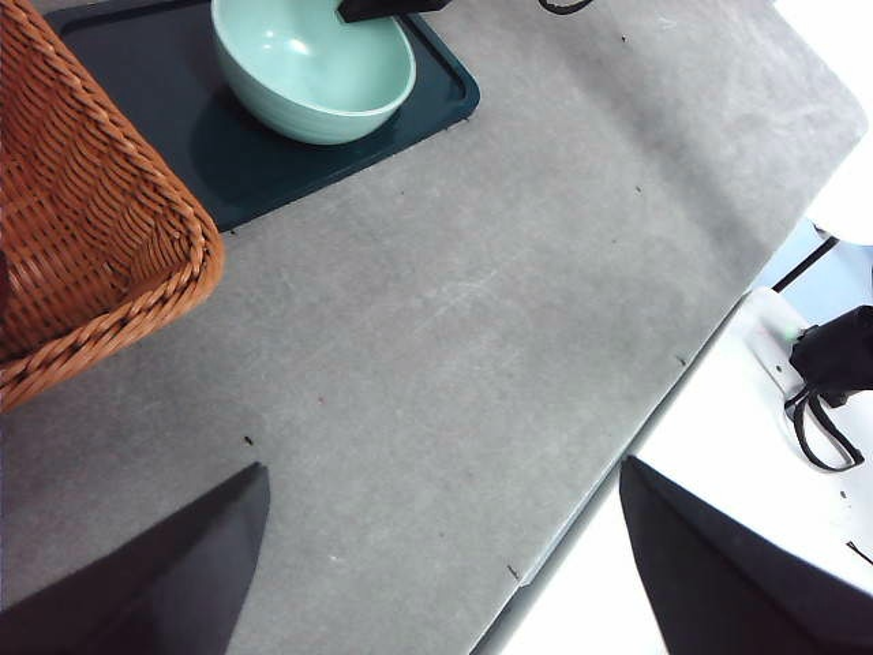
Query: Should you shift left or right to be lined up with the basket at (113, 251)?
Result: Easy: left.
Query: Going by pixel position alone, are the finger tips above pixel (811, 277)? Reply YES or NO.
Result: NO.
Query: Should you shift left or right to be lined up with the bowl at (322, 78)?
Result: Easy: left.
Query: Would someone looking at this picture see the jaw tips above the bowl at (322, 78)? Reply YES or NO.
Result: NO.
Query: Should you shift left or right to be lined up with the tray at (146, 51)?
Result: Easy: left.
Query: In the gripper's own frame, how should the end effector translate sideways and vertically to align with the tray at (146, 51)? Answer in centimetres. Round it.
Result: You'd move 19 cm to the left and 10 cm up.
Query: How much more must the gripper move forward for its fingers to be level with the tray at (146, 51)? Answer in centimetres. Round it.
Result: Estimated 31 cm.
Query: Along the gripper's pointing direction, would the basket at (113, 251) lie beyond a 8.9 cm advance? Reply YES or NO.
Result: YES
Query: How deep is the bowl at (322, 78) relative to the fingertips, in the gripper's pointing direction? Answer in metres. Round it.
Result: 0.36 m or so.
